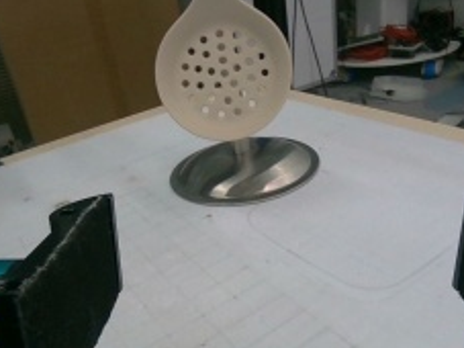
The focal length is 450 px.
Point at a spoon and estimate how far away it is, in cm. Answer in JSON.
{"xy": [223, 64], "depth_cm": 34.0}
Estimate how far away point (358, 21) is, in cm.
303.0
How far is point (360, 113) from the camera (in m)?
0.592
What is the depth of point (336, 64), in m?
2.735
